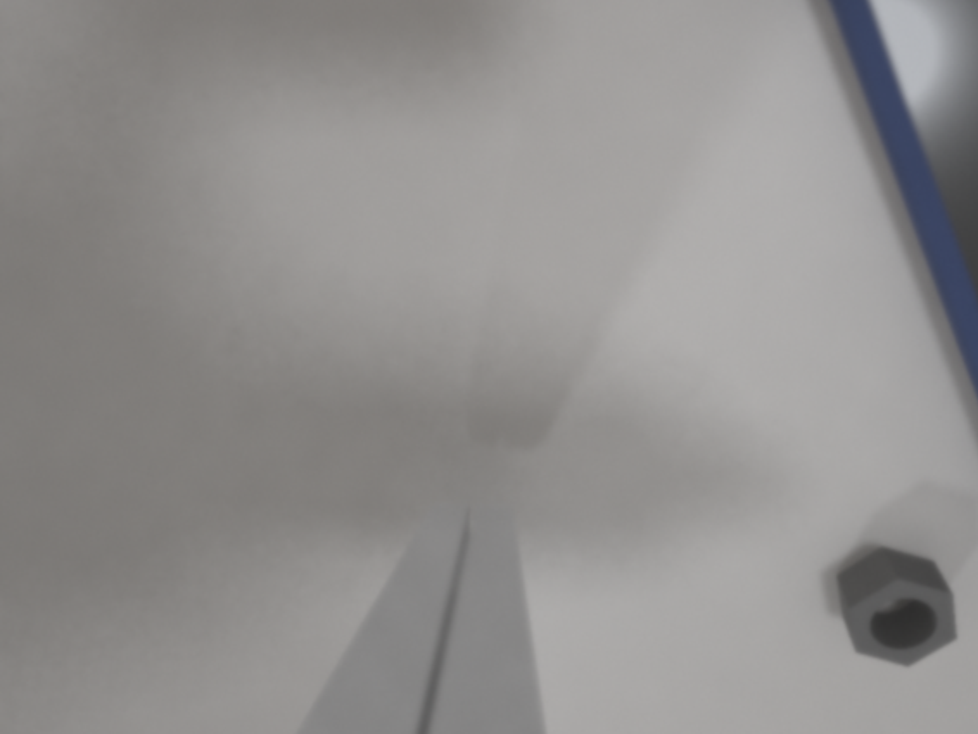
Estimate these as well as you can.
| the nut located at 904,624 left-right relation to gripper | right |
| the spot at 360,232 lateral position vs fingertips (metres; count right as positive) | -0.013 |
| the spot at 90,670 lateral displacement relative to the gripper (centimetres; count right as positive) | -6.3 |
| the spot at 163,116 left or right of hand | left |
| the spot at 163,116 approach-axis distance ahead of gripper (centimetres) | 0.8 |
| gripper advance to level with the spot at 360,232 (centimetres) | 0.7 |
